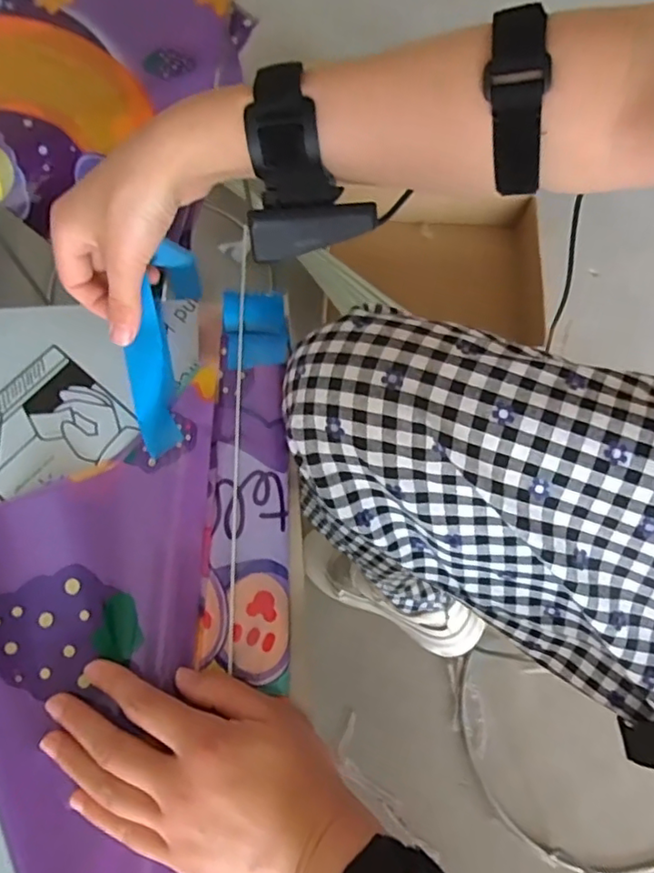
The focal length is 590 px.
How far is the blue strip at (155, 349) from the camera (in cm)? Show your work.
Edges: (173, 242), (146, 452)
True size ≈ 13.9 cm
Size in the image = √((173 − 146)² + (452 − 242)²) = 212 px
Depth = focal length × true size ÷ size in the image = 590 × 13.9 ÷ 212 = 38.7 cm
